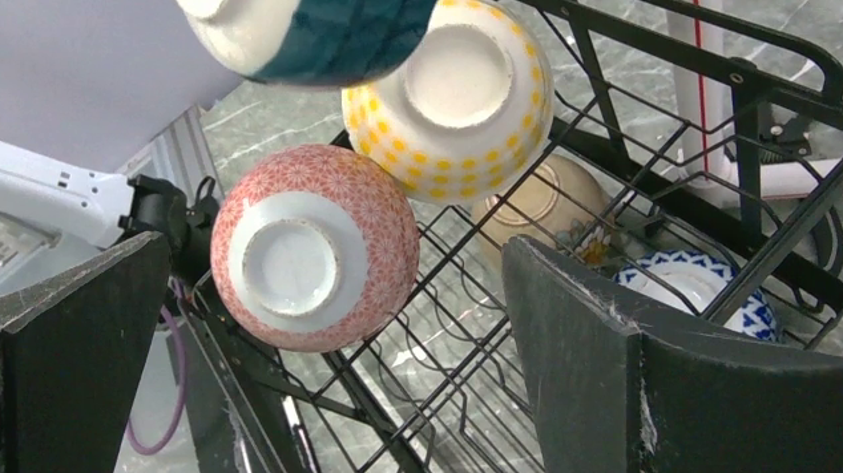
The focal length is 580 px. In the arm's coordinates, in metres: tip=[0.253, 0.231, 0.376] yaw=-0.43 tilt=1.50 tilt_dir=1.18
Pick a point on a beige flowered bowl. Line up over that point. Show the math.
Beige flowered bowl: pixel (543, 207)
Where the gripper would land: (596, 459)
Gap right in the picture ≈ 0.012 m (measured in the arm's xy plane; from this camera angle, the point appears left of the landing spot)
Gap up in the picture ≈ 0.158 m
Picture right, in the arm's axes = (cos(yaw), sin(yaw)) = (cos(-0.43), sin(-0.43)) = (0.909, -0.417)
Picture up, in the arm's axes = (-sin(yaw), cos(yaw)) = (0.417, 0.909)
Move = gap right × picture right + gap up × picture up = 0.012 × (0.909, -0.417) + 0.158 × (0.417, 0.909) = (0.077, 0.139) m
New position = tip + move = (0.253, 0.231) + (0.077, 0.139) = (0.330, 0.370) m
Length of the move = √(0.077² + 0.139²) = 0.159 m
Lined up already (within 0.02 m)? 0.159 ≥ 0.02, so no
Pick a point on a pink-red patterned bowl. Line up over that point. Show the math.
Pink-red patterned bowl: pixel (315, 242)
Where the gripper would land: (596, 459)
Gap right in the picture ≈ -0.065 m
Gap up in the picture ≈ 0.059 m
Picture right, in the arm's axes = (cos(yaw), sin(yaw)) = (cos(-0.43), sin(-0.43)) = (0.909, -0.417)
Picture up, in the arm's axes = (-sin(yaw), cos(yaw)) = (0.417, 0.909)
Move = gap right × picture right + gap up × picture up = -0.065 × (0.909, -0.417) + 0.059 × (0.417, 0.909) = (-0.034, 0.081) m
New position = tip + move = (0.253, 0.231) + (-0.034, 0.081) = (0.219, 0.312) m
Length of the move = √((-0.034)² + 0.081²) = 0.088 m
Lined up already (within 0.02 m)? 0.088 ≥ 0.02, so no
